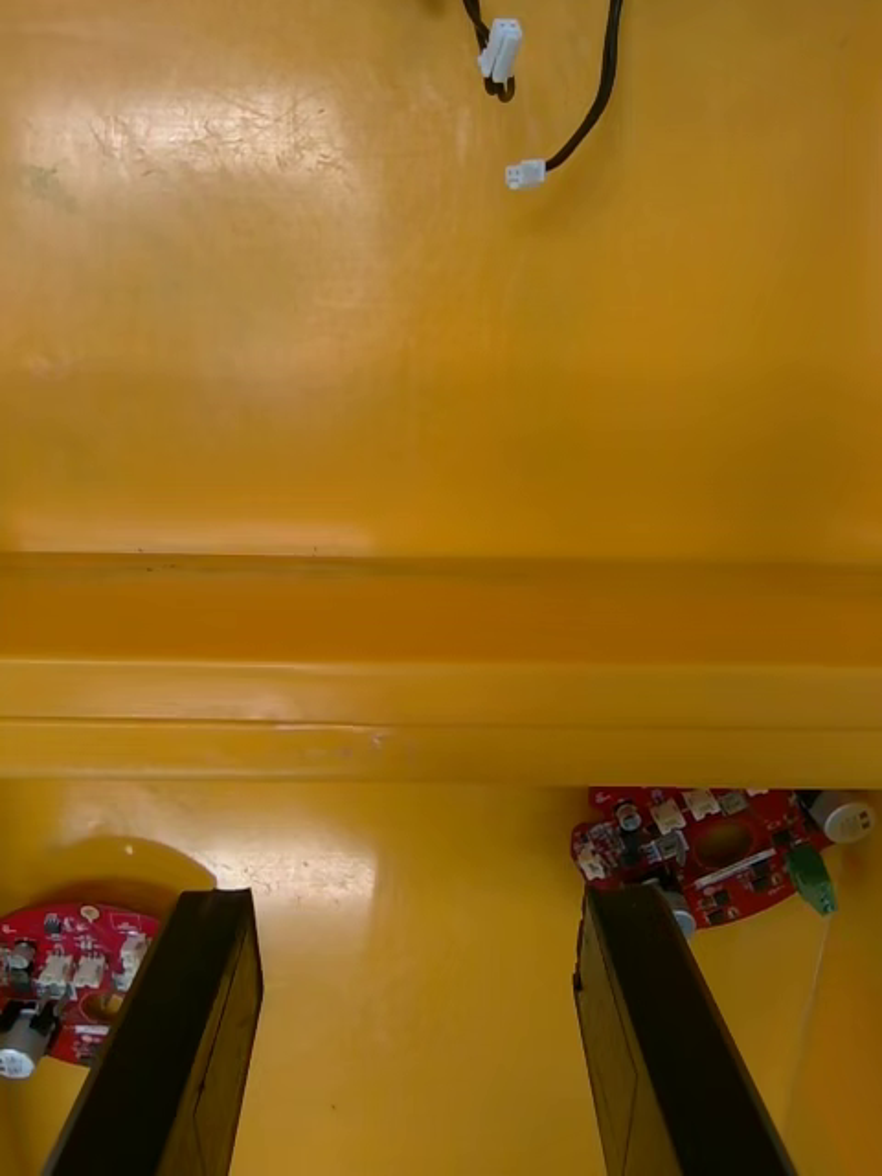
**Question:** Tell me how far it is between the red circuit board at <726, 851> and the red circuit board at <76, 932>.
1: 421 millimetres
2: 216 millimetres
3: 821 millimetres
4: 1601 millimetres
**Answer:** 2

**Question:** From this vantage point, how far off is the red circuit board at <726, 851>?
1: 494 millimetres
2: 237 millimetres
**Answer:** 2

